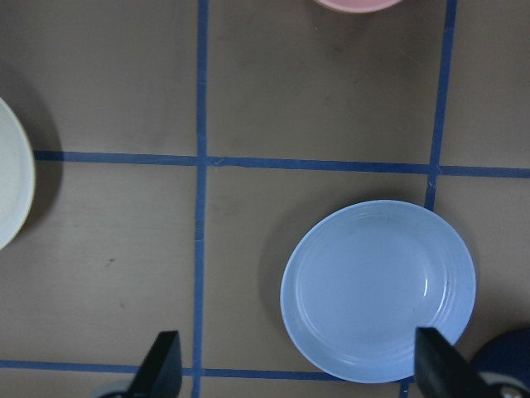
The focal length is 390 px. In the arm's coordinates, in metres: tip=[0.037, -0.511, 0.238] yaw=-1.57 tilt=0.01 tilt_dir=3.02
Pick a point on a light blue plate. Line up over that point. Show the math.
Light blue plate: pixel (382, 269)
Going straight down, the gripper lands at: (278, 225)
Offset right in the image ≈ 0.110 m
Offset up in the image ≈ -0.051 m
Image right, in the arm's axes = (cos(yaw), sin(yaw)) = (cos(-1.57), sin(-1.57)) = (0.001, -1.000)
Image up, in the arm's axes = (-sin(yaw), cos(yaw)) = (1.000, 0.001)
Move = offset right · image right + offset up · image up = 0.110 · (0.001, -1.000) + (-0.051) · (1.000, 0.001) = (-0.051, -0.110) m
Target = tip + move = (0.037, -0.511) + (-0.051, -0.110) = (-0.014, -0.621) m
Length of the move = √((-0.051)² + (-0.110)²) = 0.121 m
Lined up before the move (within 0.02 m)? 0.121 ≥ 0.02, so no
